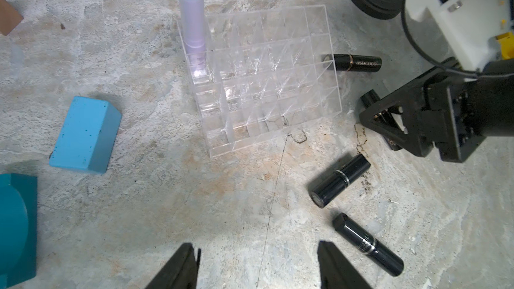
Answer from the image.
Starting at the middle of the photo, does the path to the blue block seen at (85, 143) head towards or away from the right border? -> Away from.
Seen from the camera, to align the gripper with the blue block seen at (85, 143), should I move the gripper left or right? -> Left.
